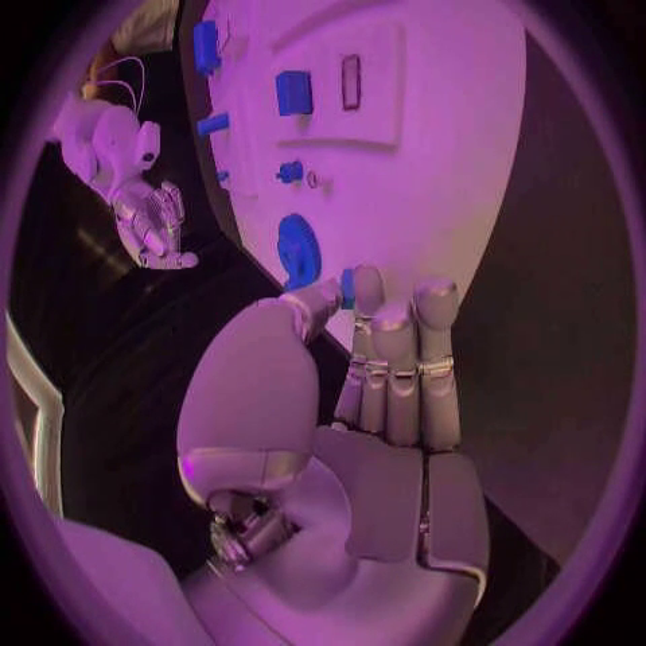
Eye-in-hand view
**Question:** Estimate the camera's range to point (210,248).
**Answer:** 92.9 cm

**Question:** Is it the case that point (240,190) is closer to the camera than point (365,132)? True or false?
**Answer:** false

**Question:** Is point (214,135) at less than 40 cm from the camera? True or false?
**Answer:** true

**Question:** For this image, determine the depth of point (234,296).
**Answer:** 75.7 cm

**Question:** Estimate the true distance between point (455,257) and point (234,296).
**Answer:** 83.2 cm

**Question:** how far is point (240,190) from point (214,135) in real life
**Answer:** 9.9 cm

